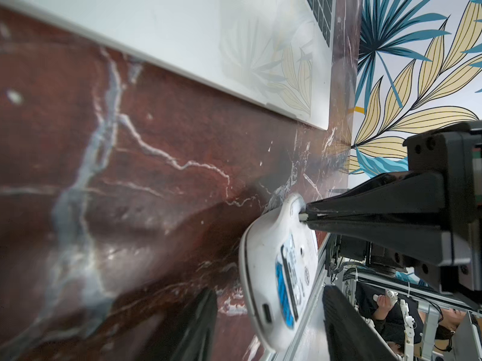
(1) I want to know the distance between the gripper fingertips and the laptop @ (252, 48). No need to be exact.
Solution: around 0.12 metres
